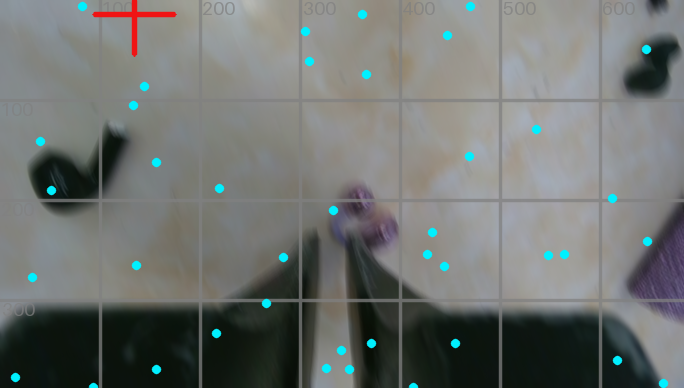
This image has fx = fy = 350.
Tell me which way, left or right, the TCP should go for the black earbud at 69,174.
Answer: Left.
